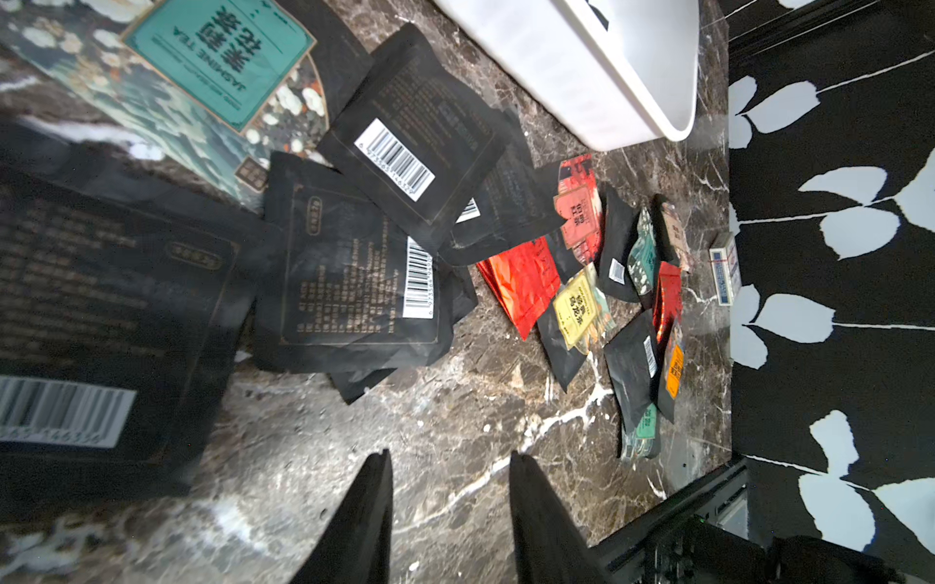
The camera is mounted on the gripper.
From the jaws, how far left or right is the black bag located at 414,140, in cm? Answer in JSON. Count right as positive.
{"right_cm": -2.1}
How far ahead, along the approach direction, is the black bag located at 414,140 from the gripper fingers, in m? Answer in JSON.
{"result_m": 0.104}
